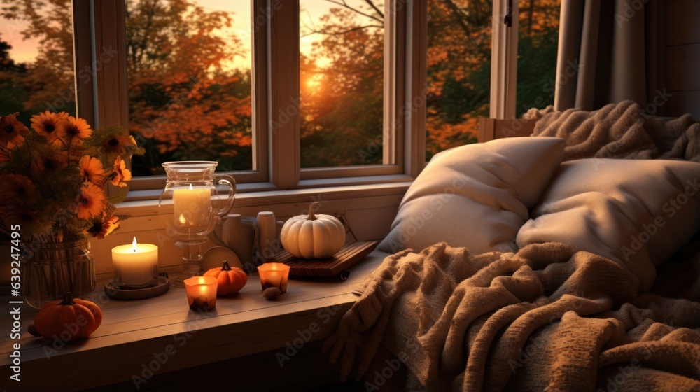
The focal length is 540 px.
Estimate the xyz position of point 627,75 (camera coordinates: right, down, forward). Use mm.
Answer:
(1147, -499, 2229)

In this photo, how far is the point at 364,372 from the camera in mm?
1304

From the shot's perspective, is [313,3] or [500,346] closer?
[500,346]

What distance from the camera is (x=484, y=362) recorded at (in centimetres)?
103

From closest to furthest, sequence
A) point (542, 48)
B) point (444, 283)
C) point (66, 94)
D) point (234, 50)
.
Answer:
point (444, 283) < point (66, 94) < point (234, 50) < point (542, 48)

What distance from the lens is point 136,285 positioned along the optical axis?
1.38m

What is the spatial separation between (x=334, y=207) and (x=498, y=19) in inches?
50.1

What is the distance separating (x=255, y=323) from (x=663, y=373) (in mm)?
806

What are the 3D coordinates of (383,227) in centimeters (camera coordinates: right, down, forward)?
(13, 12, 207)

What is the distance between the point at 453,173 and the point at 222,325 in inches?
35.2

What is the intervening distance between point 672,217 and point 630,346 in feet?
2.23

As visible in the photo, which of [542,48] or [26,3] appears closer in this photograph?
[26,3]

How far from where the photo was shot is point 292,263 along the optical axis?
1.59 metres

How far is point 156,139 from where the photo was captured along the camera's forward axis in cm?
301

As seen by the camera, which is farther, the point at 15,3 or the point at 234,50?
the point at 234,50

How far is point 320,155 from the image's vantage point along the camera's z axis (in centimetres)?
333

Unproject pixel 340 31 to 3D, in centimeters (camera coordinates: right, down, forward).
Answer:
(-6, -98, 323)

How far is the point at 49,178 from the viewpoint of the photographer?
121cm

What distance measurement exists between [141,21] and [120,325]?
88.6 inches

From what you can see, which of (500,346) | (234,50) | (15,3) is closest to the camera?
(500,346)

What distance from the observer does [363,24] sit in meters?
3.30

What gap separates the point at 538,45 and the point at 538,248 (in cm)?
312

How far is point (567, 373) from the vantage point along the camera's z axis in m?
0.93
